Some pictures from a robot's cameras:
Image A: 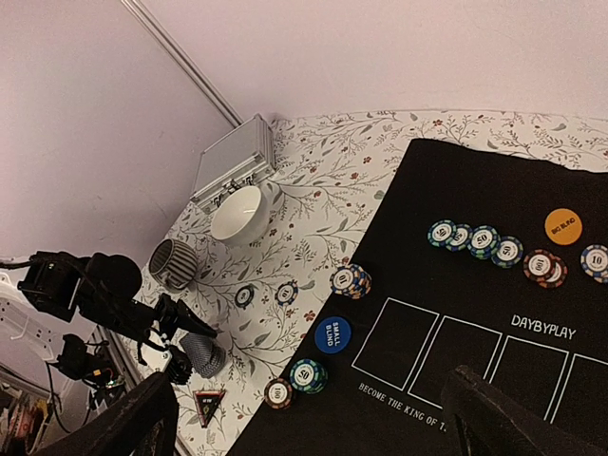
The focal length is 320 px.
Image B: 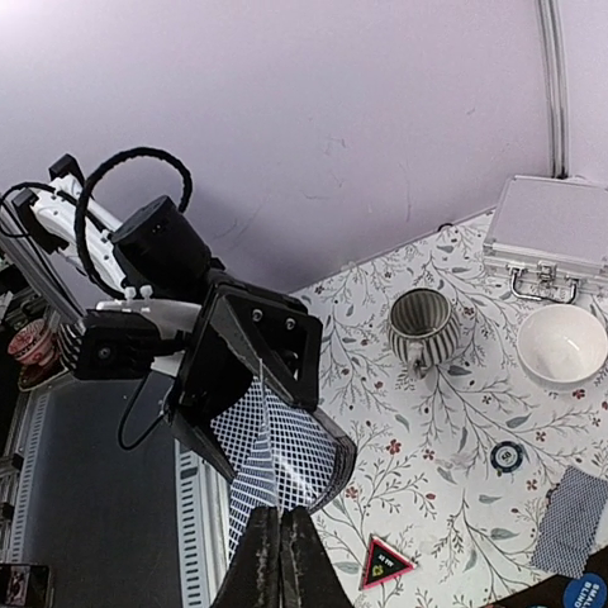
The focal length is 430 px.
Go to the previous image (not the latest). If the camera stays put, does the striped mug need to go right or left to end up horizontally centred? Right
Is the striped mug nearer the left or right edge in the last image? Right
